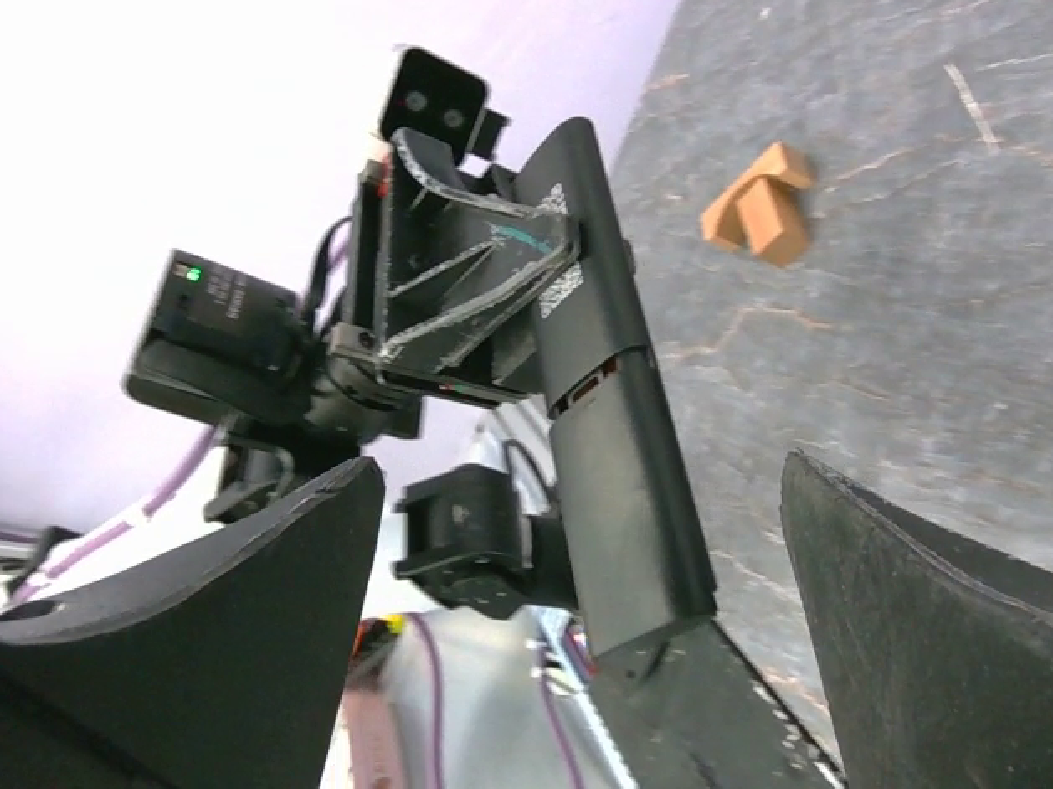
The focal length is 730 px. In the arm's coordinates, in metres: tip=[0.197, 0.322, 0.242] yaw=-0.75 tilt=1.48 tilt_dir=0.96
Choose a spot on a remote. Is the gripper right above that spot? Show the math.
Remote: at (616, 446)
Where the gripper would land: (670, 495)
Error right in the image ≈ -0.011 m
Error up in the image ≈ 0.015 m
Image right, in the arm's axes = (cos(yaw), sin(yaw)) = (cos(-0.75), sin(-0.75)) = (0.732, -0.682)
Image up, in the arm's axes = (-sin(yaw), cos(yaw)) = (0.682, 0.732)
Move = error right × image right + error up × image up = -0.011 × (0.732, -0.682) + 0.015 × (0.682, 0.732) = (0.002, 0.018) m
Target = tip + move = (0.197, 0.322) + (0.002, 0.018) = (0.199, 0.340) m
Distance to move = √(0.002² + 0.018²) = 0.018 m
Lined up (within 0.02 m)? 0.018 < 0.02, so yes
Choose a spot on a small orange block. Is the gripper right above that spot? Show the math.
Small orange block: at (757, 203)
Where the gripper would land: (670, 495)
Error right in the image ≈ -0.103 m, after correcting for the viewing angle (in raw pixels, the point is right of the landing spot)
Error up in the image ≈ 0.266 m
Image right, in the arm's axes = (cos(yaw), sin(yaw)) = (cos(-0.75), sin(-0.75)) = (0.732, -0.682)
Image up, in the arm's axes = (-sin(yaw), cos(yaw)) = (0.682, 0.732)
Move = error right × image right + error up × image up = -0.103 × (0.732, -0.682) + 0.266 × (0.682, 0.732) = (0.106, 0.265) m
Target = tip + move = (0.197, 0.322) + (0.106, 0.265) = (0.303, 0.587) m
Distance to move = √(0.106² + 0.265²) = 0.285 m
Lined up (within 0.02 m)? 0.285 ≥ 0.02, so no
